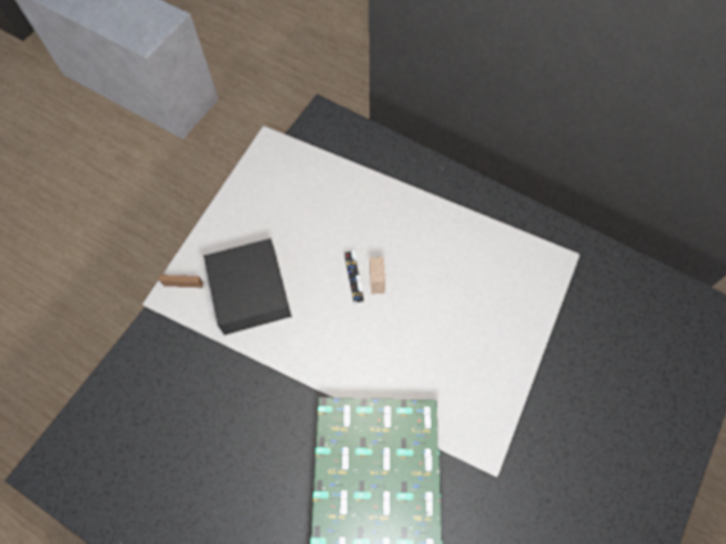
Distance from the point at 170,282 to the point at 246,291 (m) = 0.138 m
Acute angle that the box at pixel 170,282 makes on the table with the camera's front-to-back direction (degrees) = 86 degrees
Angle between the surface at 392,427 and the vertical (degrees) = 90 degrees
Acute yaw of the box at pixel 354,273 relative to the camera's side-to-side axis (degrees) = 79 degrees
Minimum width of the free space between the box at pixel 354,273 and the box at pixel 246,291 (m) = 0.100 m
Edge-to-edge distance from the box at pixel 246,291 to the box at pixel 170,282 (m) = 0.014 m
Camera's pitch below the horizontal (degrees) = 66 degrees
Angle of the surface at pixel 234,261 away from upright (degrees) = 90 degrees
